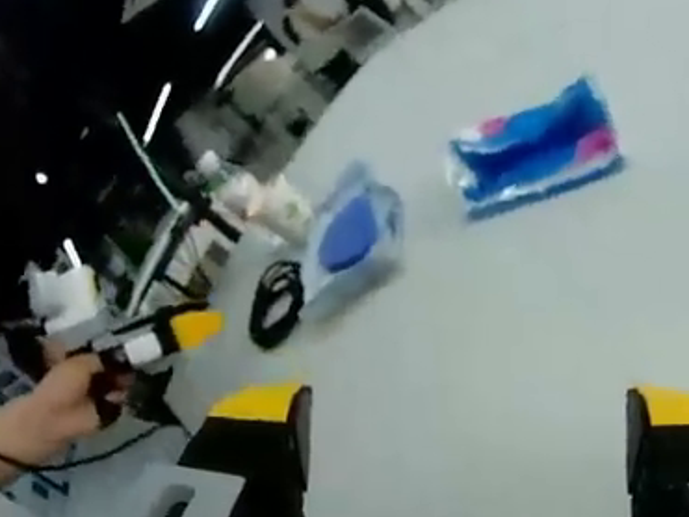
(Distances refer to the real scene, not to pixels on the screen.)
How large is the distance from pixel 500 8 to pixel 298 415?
2.443 ft

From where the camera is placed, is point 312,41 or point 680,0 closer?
point 680,0

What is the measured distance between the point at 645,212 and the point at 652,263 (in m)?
0.035

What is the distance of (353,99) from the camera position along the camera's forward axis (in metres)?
0.896

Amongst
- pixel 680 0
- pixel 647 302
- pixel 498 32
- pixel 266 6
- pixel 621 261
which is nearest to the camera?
pixel 647 302

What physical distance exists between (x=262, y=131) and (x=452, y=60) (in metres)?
4.608

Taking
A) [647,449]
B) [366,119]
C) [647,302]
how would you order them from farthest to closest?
1. [366,119]
2. [647,302]
3. [647,449]

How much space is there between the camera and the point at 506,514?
0.464ft

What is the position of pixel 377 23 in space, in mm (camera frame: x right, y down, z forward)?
(163, -1783, 2630)

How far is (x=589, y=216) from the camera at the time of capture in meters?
0.196

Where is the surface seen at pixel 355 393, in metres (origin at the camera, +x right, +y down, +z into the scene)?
(0.004, 0.097, 0.275)

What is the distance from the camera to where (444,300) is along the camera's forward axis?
0.257m

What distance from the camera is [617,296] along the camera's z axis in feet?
0.513

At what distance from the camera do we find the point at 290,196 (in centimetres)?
50.5

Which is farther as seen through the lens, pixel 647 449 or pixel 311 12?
pixel 311 12

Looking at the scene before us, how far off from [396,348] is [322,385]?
0.269 ft

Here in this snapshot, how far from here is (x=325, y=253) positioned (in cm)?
42.4

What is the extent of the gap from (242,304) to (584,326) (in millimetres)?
514

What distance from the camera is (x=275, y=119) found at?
15.402 ft

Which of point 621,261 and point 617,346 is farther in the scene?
point 621,261

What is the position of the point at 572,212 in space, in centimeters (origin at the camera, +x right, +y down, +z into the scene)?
(13.8, -2.6, 20.8)

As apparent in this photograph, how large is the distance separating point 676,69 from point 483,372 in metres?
0.263

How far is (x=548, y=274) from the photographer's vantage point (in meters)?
0.200
